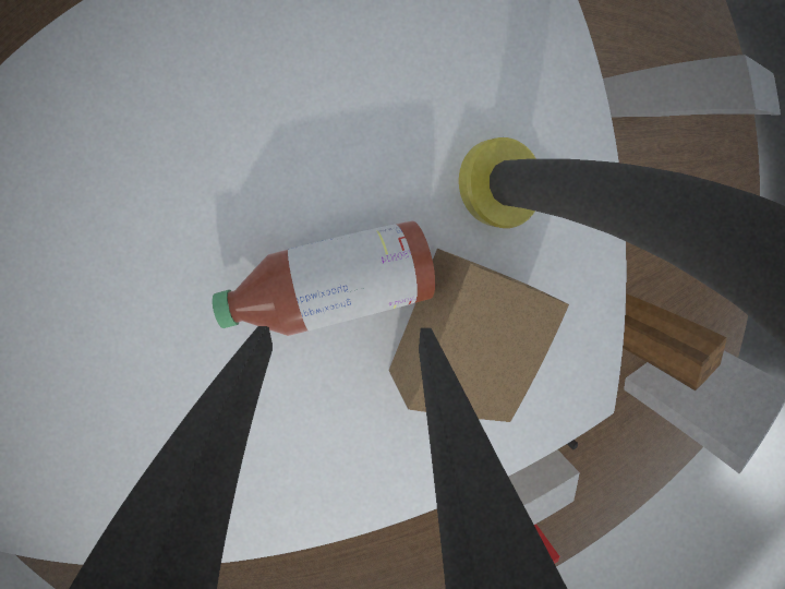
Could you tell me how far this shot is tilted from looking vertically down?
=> 22°
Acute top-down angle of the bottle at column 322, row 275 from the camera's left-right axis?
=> 10°
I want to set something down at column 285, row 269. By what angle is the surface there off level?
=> 45°
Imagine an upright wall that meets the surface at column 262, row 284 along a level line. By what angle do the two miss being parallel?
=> 43°
